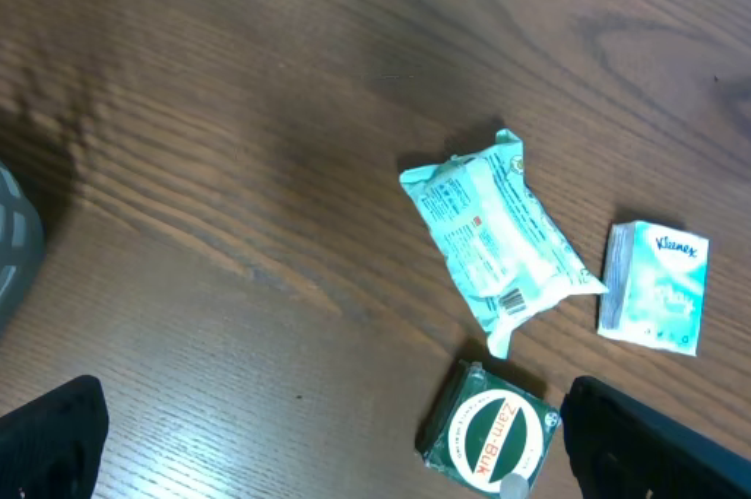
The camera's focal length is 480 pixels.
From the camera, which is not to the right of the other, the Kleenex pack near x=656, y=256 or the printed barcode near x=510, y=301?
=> The printed barcode.
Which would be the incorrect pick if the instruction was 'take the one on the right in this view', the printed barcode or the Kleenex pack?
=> The printed barcode.
